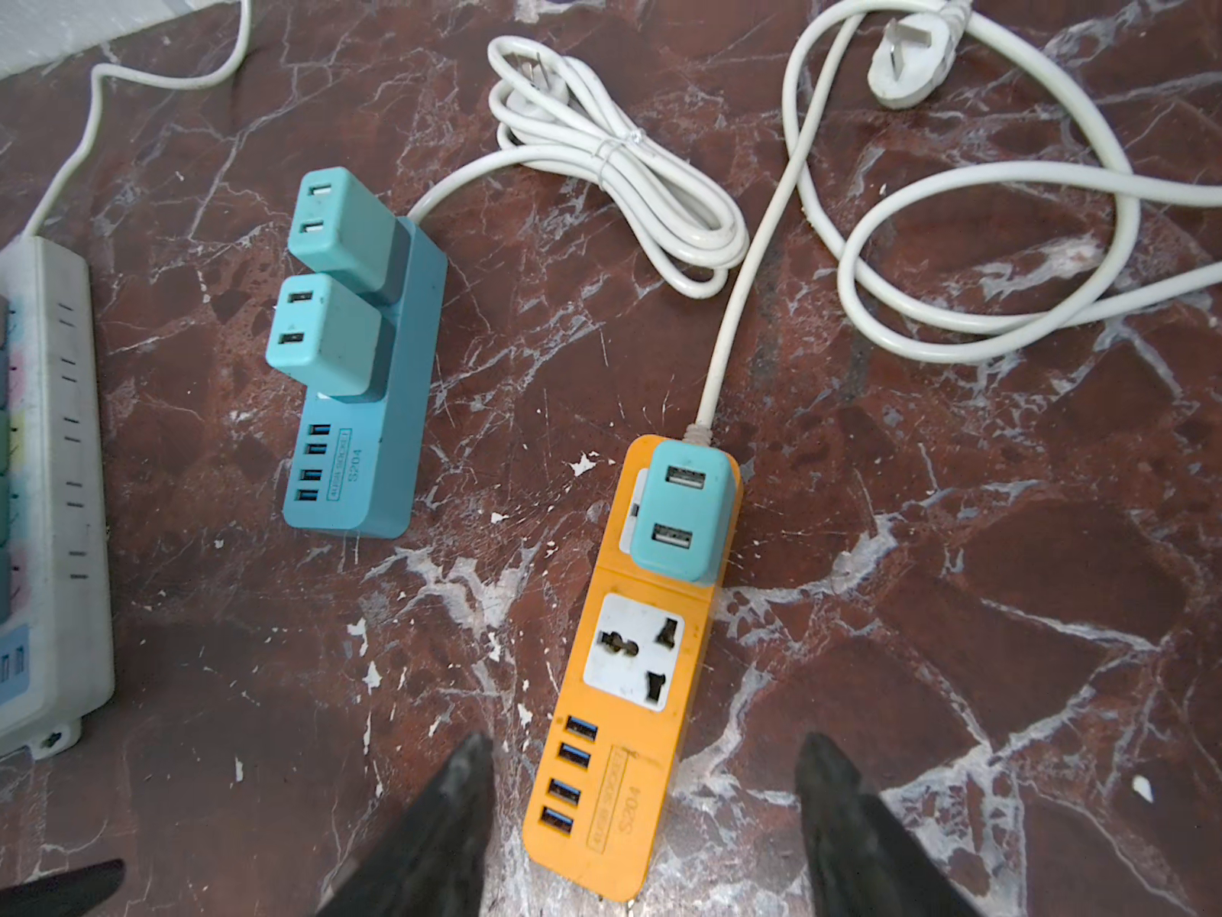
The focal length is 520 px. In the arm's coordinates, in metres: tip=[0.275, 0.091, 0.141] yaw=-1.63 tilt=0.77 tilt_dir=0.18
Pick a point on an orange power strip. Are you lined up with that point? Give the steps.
Orange power strip: pixel (631, 676)
Going straight down, the gripper lands at: (714, 680)
Offset right in the image ≈ -0.029 m
Offset up in the image ≈ 0.003 m
Image right, in the arm's axes = (cos(yaw), sin(yaw)) = (cos(-1.63), sin(-1.63)) = (-0.059, -0.998)
Image up, in the arm's axes = (-sin(yaw), cos(yaw)) = (0.998, -0.059)
Move = offset right × image right + offset up × image up = -0.029 × (-0.059, -0.998) + 0.003 × (0.998, -0.059) = (0.005, 0.029) m
New position = tip + move = (0.275, 0.091) + (0.005, 0.029) = (0.280, 0.120) m
Distance to move = √(0.005² + 0.029²) = 0.029 m
Lined up (within 0.02 m)? 0.029 ≥ 0.02, so no
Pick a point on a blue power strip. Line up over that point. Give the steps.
Blue power strip: pixel (380, 459)
Going straight down, the gripper lands at: (714, 680)
Offset right in the image ≈ -0.156 m
Offset up in the image ≈ 0.093 m
Image right, in the arm's axes = (cos(yaw), sin(yaw)) = (cos(-1.63), sin(-1.63)) = (-0.059, -0.998)
Image up, in the arm's axes = (-sin(yaw), cos(yaw)) = (0.998, -0.059)
Move = offset right × image right + offset up × image up = -0.156 × (-0.059, -0.998) + 0.093 × (0.998, -0.059) = (0.102, 0.150) m
New position = tip + move = (0.275, 0.091) + (0.102, 0.150) = (0.377, 0.241) m
Distance to move = √(0.102² + 0.150²) = 0.181 m
Already lined up (within 0.02 m)? 0.181 ≥ 0.02, so no
